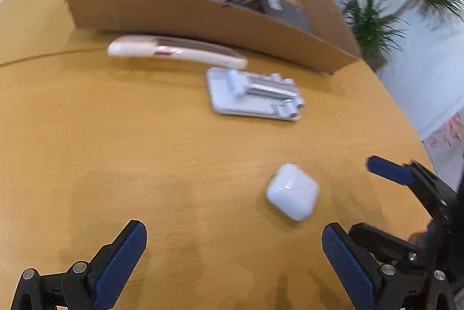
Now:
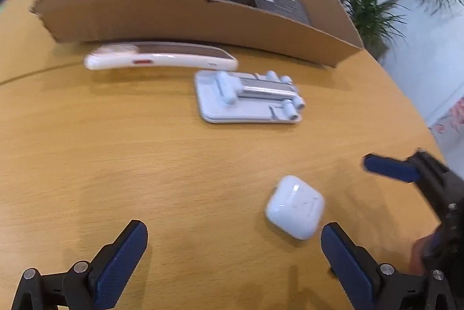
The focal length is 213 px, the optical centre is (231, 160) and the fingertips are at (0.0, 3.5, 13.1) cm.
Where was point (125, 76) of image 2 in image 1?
[143, 65]
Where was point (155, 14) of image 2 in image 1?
[174, 12]
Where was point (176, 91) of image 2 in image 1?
[189, 83]
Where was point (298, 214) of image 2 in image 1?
[295, 197]
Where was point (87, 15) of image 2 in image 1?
[111, 5]
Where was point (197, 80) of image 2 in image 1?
[209, 75]
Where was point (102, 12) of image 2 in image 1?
[126, 5]
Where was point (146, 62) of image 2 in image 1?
[166, 54]
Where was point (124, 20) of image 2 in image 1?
[145, 14]
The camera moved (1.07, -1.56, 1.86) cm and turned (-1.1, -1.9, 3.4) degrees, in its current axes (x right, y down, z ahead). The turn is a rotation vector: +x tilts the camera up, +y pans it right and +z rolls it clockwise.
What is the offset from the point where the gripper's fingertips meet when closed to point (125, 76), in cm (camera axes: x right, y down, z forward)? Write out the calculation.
In image 1: (143, 65)
Lens distortion: too large to triangulate
Estimated depth: about 18.0 cm
Right of the camera: about -10.5 cm
Down from the camera: about -8.3 cm
From the fingertips = (right, down, depth) - fingertips = (-10.5, -8.3, 18.0) - (0.0, 3.5, 13.1) = (-10.5, -11.8, 4.9) cm
Is that point where the fingertips would close? no
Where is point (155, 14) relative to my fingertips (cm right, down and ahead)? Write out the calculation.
In image 1: (174, 12)
Lens distortion: too large to triangulate
Estimated depth: about 15.9 cm
Right of the camera: about -7.3 cm
Down from the camera: about -14.0 cm
From the fingertips = (right, down, depth) - fingertips = (-7.3, -14.0, 15.9) - (0.0, 3.5, 13.1) = (-7.3, -17.5, 2.8) cm
Is that point where the fingertips would close? no
